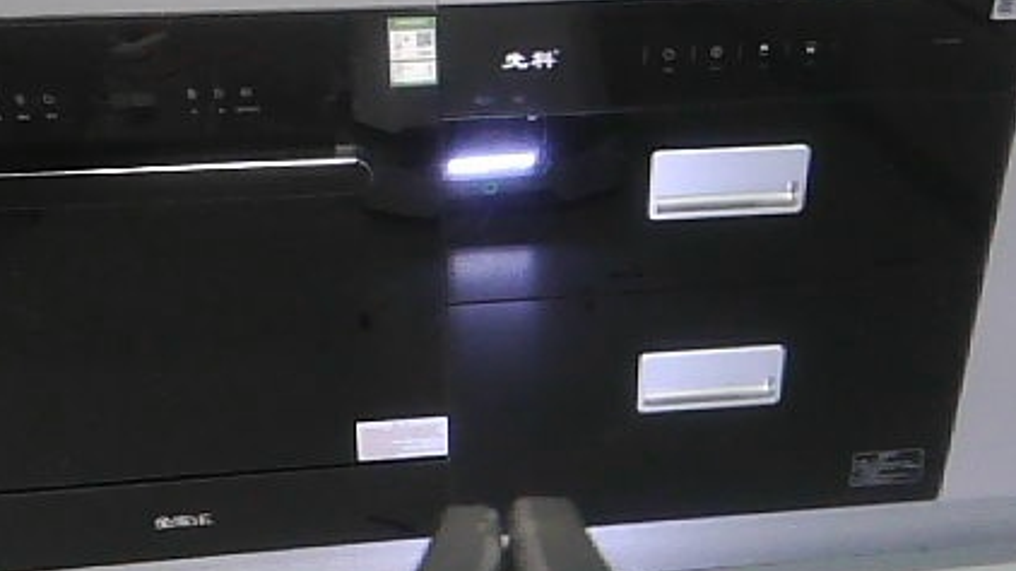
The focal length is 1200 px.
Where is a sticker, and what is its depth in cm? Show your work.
Position in the image: (386, 442)
Edge pixels: (356, 442), (447, 435)
Apparent size = √((447 - 356)² + (442 - 435)²) = 91 px
Physical size ≈ 9.8 cm
Distance from the camera = focal length × physical size / apparent size = 1200 × 9.8 / 91 = 129.2 cm
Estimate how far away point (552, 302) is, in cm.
124.1
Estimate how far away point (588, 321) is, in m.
1.259
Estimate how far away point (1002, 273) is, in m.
1.297
